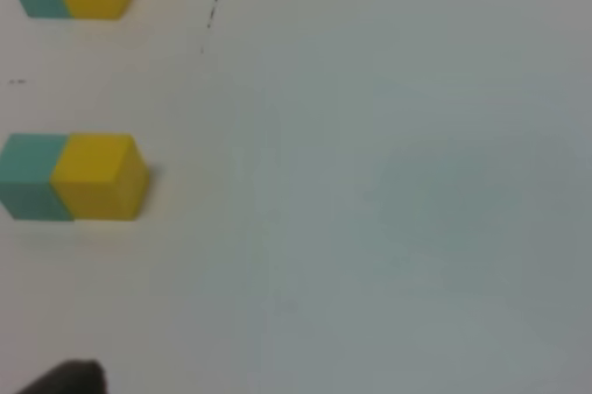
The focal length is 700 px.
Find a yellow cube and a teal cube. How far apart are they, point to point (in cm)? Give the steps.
Yellow cube: pixel (99, 176), depth ~ 42.7 cm
Teal cube: pixel (29, 156), depth ~ 44.0 cm
Gap in the image plane ~ 4.9 cm
Depth gap = 44.0 - 42.7 = 1.3 cm
Distance = sqrt(gap in the image plane**2 + depth gap**2) = sqrt(4.9**2 + 1.3**2) = 5.1 cm
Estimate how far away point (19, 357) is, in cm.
40.2
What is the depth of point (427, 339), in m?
0.39
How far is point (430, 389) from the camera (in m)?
0.37
